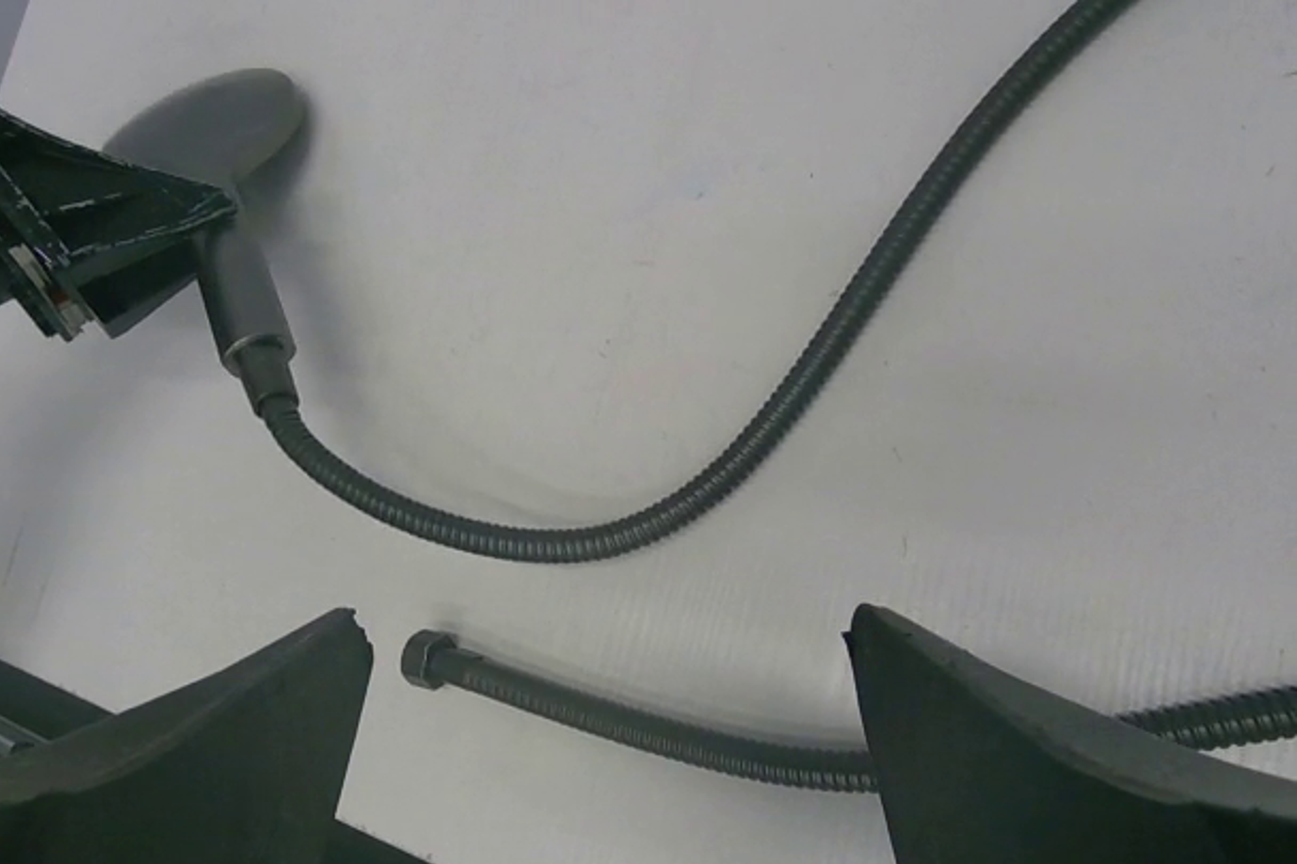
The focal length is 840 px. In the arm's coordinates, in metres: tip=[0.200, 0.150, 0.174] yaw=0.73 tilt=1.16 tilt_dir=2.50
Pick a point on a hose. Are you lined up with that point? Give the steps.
Hose: at (602, 542)
Where the gripper would land if lowered vertically: (806, 668)
Offset right in the picture ≈ -0.075 m
Offset up in the picture ≈ 0.051 m
Picture right, in the arm's axes = (cos(yaw), sin(yaw)) = (cos(0.73), sin(0.73)) = (0.745, 0.667)
Picture up, in the arm's axes = (-sin(yaw), cos(yaw)) = (-0.667, 0.745)
Move = offset right × picture right + offset up × picture up = -0.075 × (0.745, 0.667) + 0.051 × (-0.667, 0.745) = (-0.090, -0.012) m
New position = tip + move = (0.200, 0.150) + (-0.090, -0.012) = (0.110, 0.138) m
Length of the move = √((-0.090)² + (-0.012)²) = 0.091 m
Lined up (within 0.02 m)? 0.091 ≥ 0.02, so no
